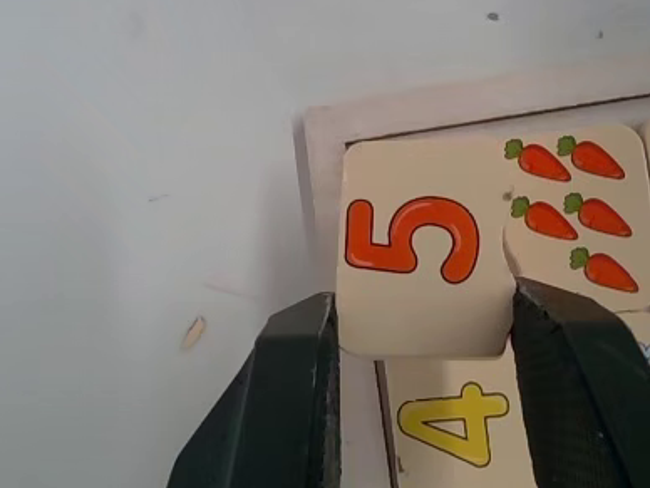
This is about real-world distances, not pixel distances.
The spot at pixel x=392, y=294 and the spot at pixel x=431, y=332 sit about 8 mm from each other.
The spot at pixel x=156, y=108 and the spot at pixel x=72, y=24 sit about 28 mm from each other.
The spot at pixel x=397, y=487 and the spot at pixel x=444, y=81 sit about 82 mm from each other.
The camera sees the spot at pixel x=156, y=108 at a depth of 145 mm.
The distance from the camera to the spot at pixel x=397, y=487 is 131 mm.
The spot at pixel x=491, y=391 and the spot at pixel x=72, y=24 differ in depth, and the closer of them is the spot at pixel x=491, y=391.
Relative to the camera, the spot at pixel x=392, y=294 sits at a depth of 99 mm.
